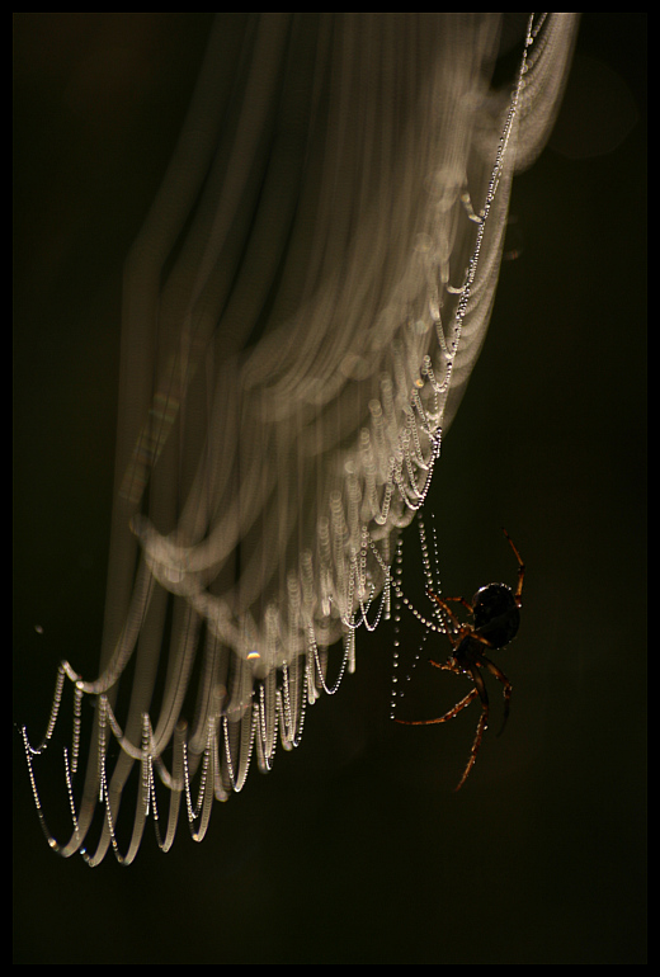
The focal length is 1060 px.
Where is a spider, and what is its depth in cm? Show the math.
Position in the image: (475, 643)
Opposite edges: (455, 788), (505, 529)
Size in the image = sqrt((505 - 455)^2 + (788 - 529)^2) = 264 px
True size ≈ 1.7 cm
Distance from the camera = focal length * true size / size in the image = 1060 * 1.7 / 264 = 6.8 cm
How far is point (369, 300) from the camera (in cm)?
6.6
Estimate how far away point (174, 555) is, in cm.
6.1
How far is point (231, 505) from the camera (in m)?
0.06
